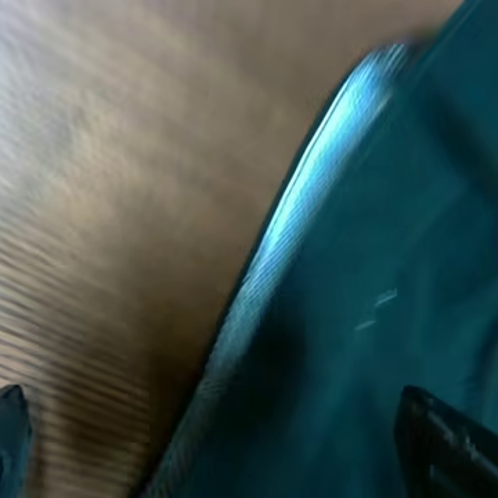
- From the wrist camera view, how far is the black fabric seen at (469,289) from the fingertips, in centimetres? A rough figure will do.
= 9
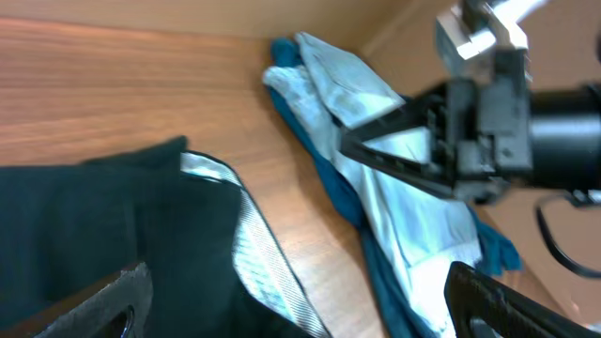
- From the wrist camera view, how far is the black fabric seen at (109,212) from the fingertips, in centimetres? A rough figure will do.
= 17
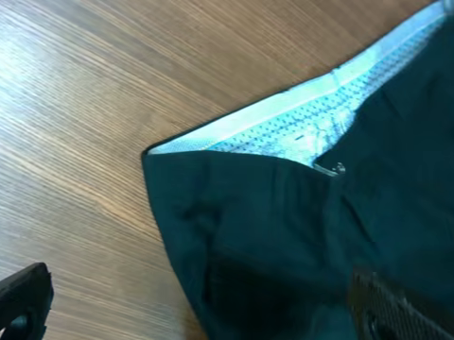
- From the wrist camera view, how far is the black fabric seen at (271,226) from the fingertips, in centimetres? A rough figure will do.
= 23
